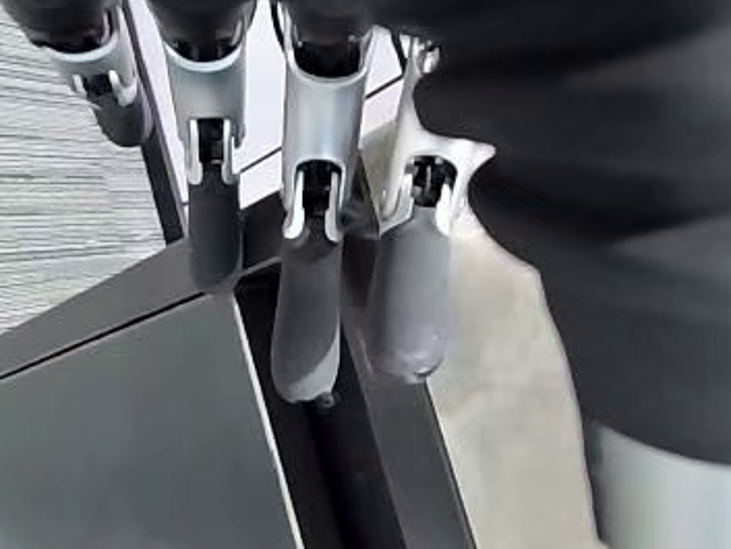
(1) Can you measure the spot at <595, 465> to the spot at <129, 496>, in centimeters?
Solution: 23.4 cm.
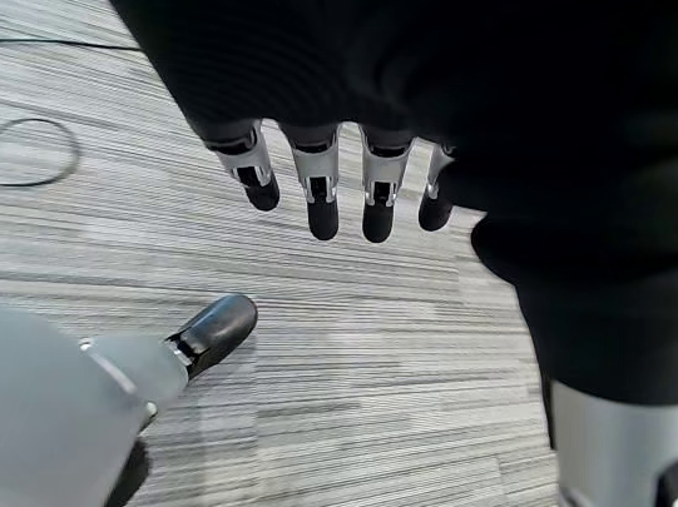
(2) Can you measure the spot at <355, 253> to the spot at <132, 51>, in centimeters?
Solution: 50.0 cm.
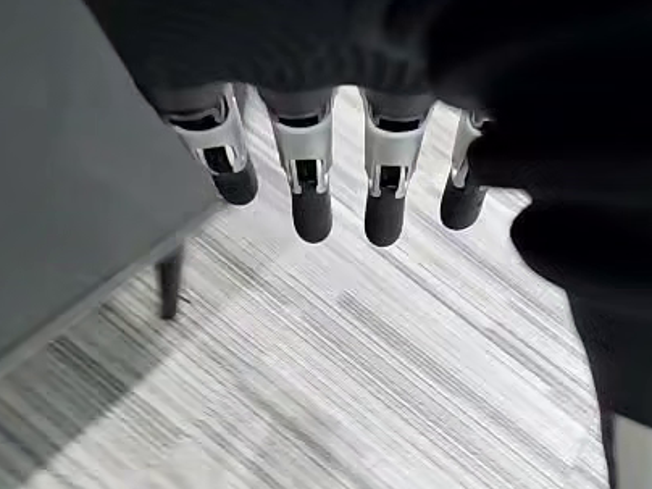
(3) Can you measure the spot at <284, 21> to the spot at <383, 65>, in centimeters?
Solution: 1.4 cm.
